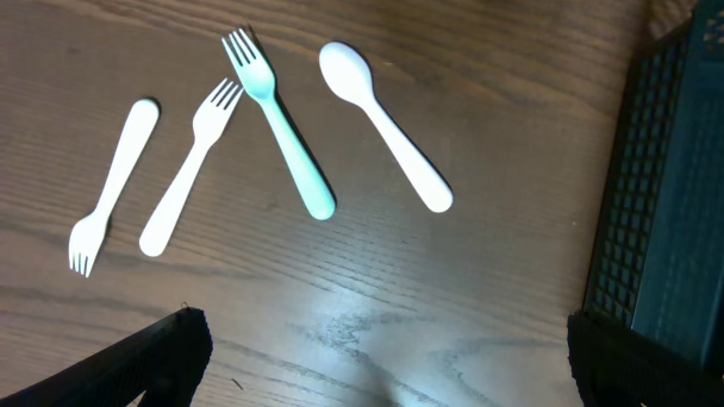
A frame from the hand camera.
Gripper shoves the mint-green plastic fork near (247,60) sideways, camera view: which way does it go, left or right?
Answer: Left
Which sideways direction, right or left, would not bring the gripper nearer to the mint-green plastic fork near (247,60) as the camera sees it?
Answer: Right
